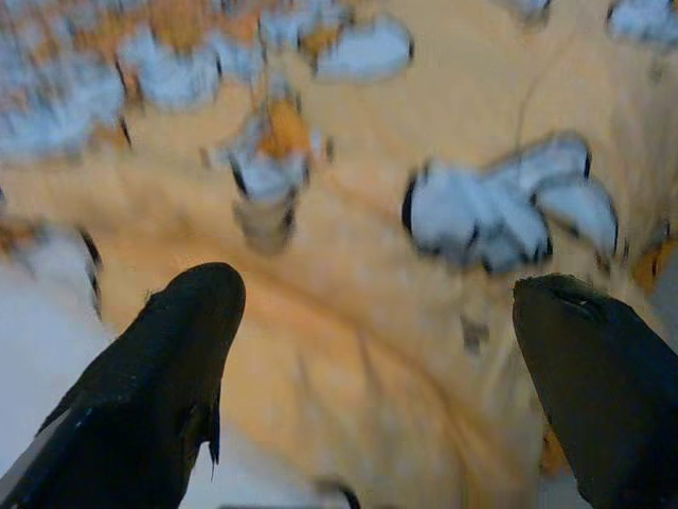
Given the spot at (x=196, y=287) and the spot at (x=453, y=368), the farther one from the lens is the spot at (x=453, y=368).
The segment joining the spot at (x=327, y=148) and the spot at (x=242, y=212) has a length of 11.3 cm.
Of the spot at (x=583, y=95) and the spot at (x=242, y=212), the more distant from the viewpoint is the spot at (x=583, y=95).
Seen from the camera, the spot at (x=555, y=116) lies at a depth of 40.0 cm.
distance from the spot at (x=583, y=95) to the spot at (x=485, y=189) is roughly 20.3 cm
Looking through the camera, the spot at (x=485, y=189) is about 30.5 cm away.
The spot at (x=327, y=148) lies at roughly 35.4 cm from the camera.
